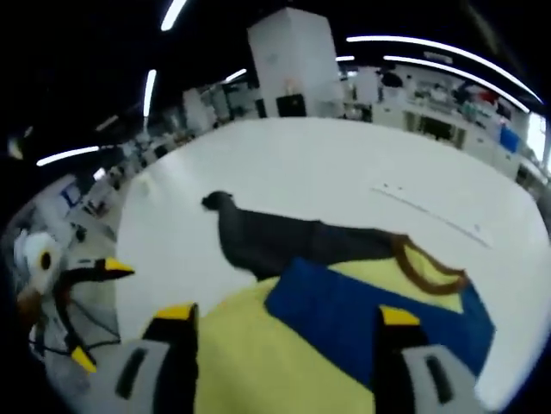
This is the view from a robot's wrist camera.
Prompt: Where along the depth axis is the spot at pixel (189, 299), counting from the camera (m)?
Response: roughly 0.229 m

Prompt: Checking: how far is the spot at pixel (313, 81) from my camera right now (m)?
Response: roughly 1.982 m

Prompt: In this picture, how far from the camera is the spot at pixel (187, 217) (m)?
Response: roughly 0.396 m

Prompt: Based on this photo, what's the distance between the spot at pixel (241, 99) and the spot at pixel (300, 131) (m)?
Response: roughly 4.919 m

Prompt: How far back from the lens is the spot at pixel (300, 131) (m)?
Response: roughly 0.784 m

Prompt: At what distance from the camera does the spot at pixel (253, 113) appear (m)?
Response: roughly 4.406 m

